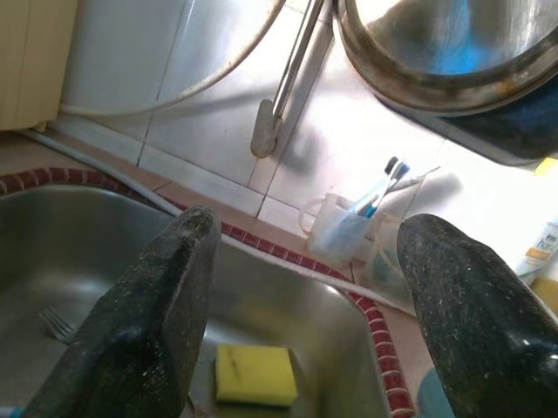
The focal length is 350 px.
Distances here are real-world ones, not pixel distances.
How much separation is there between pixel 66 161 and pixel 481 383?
1.576 feet

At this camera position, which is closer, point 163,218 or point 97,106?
point 163,218

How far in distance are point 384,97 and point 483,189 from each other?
19.1 cm

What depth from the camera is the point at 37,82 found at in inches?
16.42

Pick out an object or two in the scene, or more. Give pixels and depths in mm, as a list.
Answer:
- sponge (255, 375): 416 mm

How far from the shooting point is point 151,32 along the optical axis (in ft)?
1.522

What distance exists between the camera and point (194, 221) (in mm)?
86

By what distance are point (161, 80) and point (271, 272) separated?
0.298 metres

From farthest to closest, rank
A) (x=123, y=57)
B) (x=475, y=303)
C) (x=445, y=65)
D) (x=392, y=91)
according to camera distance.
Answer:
(x=123, y=57) → (x=392, y=91) → (x=445, y=65) → (x=475, y=303)

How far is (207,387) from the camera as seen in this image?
40.8 cm

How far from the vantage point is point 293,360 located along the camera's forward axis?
45.0 cm

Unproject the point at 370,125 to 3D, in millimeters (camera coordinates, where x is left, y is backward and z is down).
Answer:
(-121, -470, -106)

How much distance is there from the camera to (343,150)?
482 mm

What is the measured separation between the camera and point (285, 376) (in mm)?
426

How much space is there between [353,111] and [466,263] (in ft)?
1.383

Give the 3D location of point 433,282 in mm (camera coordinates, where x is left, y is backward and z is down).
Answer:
(-37, -84, 19)

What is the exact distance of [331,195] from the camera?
1.590ft

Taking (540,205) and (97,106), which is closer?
(540,205)
